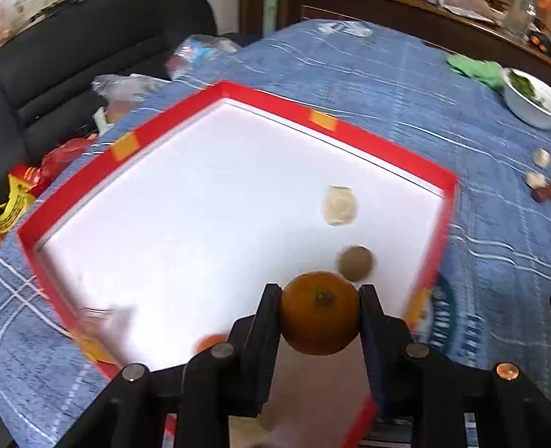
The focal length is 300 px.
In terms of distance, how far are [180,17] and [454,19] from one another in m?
0.96

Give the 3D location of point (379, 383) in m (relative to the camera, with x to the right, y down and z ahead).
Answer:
(0.026, 0.042, 0.069)

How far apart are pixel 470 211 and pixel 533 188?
0.12m

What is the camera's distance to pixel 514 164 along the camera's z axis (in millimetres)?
277

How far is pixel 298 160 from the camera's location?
25.9 centimetres

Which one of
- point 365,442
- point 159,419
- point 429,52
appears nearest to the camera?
point 159,419

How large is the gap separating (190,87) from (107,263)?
9.69 inches

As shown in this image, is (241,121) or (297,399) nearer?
(297,399)

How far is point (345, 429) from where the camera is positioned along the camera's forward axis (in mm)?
129

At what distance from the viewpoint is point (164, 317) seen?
0.17 metres

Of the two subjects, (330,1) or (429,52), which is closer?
(429,52)

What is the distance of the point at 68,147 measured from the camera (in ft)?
1.94

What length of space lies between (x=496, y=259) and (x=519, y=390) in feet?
0.62

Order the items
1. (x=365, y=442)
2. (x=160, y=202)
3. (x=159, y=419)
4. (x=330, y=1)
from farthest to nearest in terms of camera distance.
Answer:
1. (x=330, y=1)
2. (x=160, y=202)
3. (x=365, y=442)
4. (x=159, y=419)

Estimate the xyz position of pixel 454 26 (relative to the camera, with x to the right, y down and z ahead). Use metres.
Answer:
(0.480, -0.559, 0.611)

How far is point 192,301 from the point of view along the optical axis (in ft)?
0.58

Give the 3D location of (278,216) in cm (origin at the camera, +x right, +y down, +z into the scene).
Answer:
(0.2, -0.5, 21.9)

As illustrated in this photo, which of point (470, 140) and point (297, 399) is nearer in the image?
point (297, 399)

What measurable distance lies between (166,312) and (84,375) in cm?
7.1

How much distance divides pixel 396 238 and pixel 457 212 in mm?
73

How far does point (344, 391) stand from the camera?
14.3 centimetres

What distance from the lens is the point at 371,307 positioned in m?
0.10

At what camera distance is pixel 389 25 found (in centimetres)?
74.6
